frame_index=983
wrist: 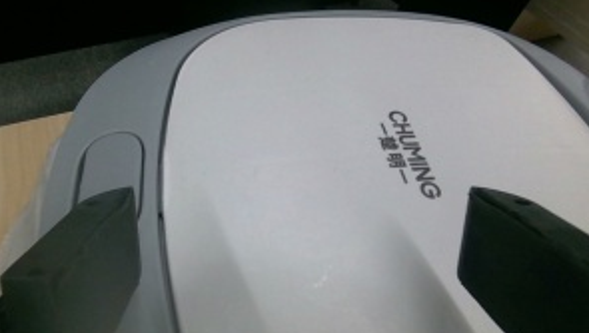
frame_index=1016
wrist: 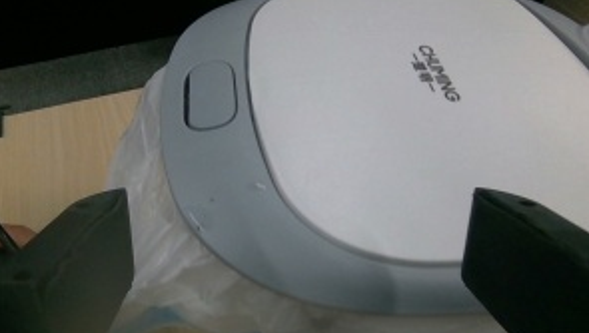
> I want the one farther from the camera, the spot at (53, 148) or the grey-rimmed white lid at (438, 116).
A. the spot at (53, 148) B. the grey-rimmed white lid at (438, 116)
A
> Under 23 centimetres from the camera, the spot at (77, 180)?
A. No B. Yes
A
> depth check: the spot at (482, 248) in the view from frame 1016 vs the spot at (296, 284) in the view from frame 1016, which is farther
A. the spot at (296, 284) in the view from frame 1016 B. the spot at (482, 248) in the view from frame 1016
A
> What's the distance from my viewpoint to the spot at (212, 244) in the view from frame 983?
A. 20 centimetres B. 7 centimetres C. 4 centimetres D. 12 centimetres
D
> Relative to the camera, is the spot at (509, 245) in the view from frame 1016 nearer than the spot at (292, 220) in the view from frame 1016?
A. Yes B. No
A
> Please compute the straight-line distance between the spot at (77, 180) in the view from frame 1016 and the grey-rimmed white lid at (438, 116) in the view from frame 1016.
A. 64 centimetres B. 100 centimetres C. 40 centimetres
C
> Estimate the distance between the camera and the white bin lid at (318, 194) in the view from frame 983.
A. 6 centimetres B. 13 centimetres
B
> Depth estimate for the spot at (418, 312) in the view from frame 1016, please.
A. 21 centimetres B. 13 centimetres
B
